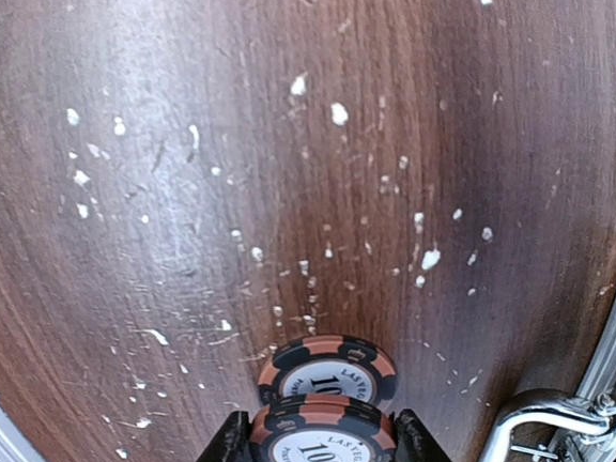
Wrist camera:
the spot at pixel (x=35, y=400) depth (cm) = 11
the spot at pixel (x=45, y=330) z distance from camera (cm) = 10
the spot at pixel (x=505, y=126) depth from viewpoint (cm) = 7
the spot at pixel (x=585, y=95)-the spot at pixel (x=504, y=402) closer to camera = spot at pixel (x=585, y=95)
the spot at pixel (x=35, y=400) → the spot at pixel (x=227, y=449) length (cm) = 11
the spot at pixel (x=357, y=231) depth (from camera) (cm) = 8
